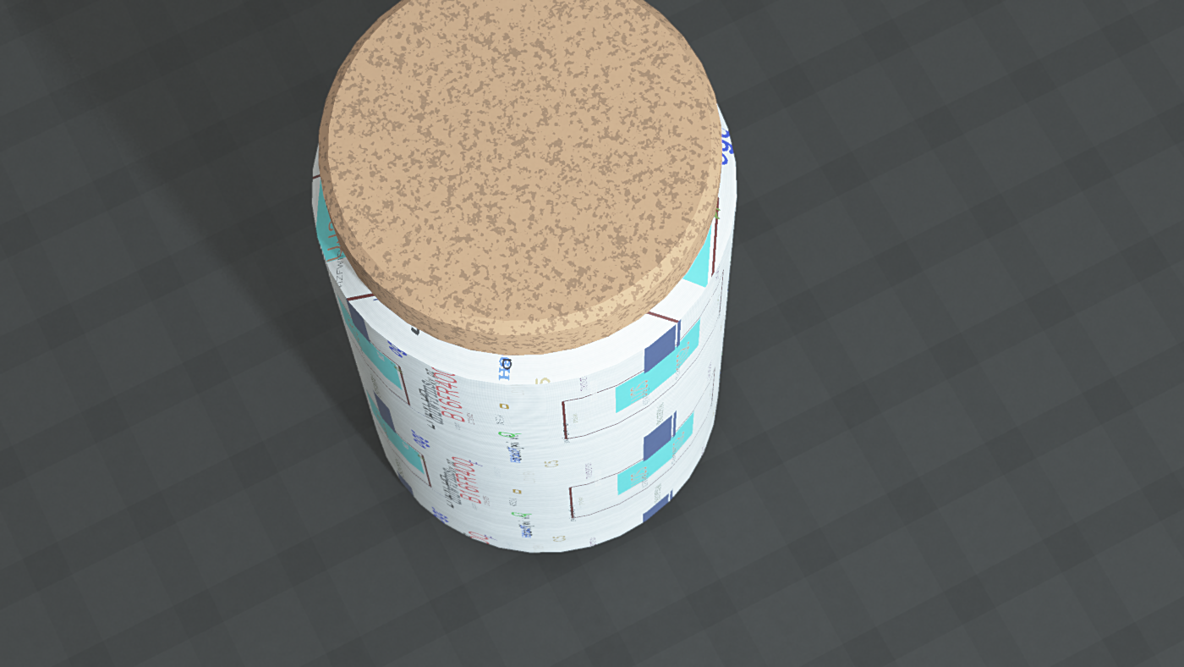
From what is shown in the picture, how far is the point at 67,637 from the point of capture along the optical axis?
1.961 feet

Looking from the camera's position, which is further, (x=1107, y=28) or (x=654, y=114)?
(x=1107, y=28)

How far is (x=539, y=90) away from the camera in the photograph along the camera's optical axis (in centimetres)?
48.1

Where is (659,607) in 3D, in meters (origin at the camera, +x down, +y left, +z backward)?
(0.062, -0.015, -0.598)

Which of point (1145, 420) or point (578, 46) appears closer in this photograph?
point (578, 46)

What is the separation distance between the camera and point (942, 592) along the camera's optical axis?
59.8cm

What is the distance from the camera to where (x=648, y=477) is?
0.567m

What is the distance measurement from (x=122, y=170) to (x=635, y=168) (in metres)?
0.200

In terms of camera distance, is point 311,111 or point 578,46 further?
point 311,111

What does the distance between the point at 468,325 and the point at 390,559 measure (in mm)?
146

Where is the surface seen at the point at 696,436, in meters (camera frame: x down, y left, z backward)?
(0.022, -0.023, -0.579)

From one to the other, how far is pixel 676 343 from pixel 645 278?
0.103 feet

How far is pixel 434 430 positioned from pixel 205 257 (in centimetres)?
12.3

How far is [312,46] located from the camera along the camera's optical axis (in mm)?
646

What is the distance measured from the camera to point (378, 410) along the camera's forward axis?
1.828 ft

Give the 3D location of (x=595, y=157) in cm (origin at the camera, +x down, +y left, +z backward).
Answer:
(-3.1, -0.1, -47.7)

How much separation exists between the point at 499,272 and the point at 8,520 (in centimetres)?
18.8

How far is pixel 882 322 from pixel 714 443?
0.161 ft

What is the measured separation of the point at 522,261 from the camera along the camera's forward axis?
47.0 cm

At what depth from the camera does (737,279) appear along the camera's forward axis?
62.4cm

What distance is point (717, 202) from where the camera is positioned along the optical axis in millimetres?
492
